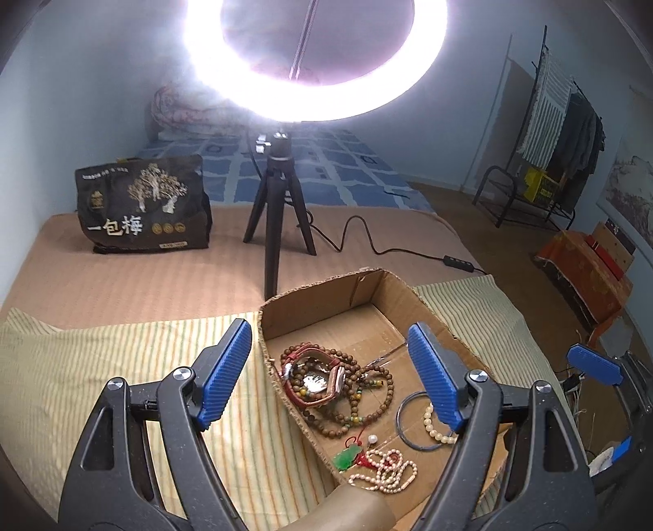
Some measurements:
Q1. What's the camera depth reading for the point at x=394, y=188, in meters?
A1. 0.737

Q2. Tell me how far into the scene the point at x=191, y=371 sits, measured from the camera. Give it in meters.
A2. 0.073

Q3. I'd like to know which is nearer the camera: the point at x=287, y=358 or the point at x=503, y=346.
A3. point at x=287, y=358

Q4. Range to the point at x=229, y=94, in meters?
A4. 0.203

Q5. Give the range difference of the point at x=433, y=169 relative to the point at x=158, y=261. Give it in meters.
A5. 1.475

Q6. Estimate, in the real 3D scene, the distance from the point at x=229, y=94 to the point at x=503, y=346. Give it in meters.
A6. 0.491

